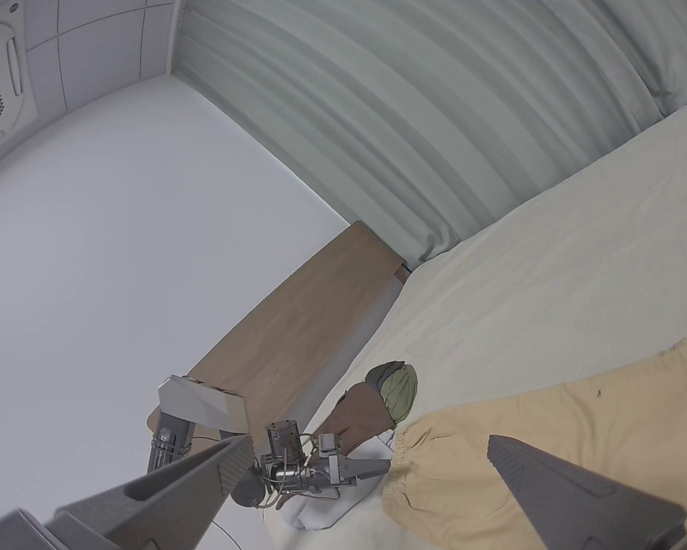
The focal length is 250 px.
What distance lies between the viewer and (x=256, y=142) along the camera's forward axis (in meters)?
1.627

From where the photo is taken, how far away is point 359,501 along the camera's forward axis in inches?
15.15

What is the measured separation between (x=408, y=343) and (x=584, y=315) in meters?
0.554

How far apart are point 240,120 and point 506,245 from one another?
1755mm

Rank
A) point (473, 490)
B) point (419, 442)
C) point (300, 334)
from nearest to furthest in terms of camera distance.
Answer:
1. point (473, 490)
2. point (419, 442)
3. point (300, 334)

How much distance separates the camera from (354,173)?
1.400 m

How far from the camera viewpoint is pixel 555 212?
662mm

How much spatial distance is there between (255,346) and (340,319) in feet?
1.395

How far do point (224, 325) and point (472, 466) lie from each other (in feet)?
3.499

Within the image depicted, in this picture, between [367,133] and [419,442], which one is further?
[367,133]

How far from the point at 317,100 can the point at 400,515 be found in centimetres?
164.4

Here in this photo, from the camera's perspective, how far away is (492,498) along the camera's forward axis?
7.84 inches

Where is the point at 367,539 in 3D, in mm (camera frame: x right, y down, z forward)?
(29, 436, 288)

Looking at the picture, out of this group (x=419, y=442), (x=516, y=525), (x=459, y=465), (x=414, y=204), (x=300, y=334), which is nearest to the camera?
(x=516, y=525)

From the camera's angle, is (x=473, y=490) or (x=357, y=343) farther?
(x=357, y=343)

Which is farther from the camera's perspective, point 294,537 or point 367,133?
point 367,133

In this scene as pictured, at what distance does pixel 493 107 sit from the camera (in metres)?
0.838

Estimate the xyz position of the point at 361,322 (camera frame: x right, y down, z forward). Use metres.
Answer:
(0.093, 0.240, 1.285)

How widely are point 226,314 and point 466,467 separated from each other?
1081mm

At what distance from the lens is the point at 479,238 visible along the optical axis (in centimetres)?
108.4

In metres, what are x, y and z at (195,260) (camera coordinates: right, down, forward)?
(-0.708, -0.085, 1.147)

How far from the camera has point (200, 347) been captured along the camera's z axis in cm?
97.6

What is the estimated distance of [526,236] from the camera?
0.714 m
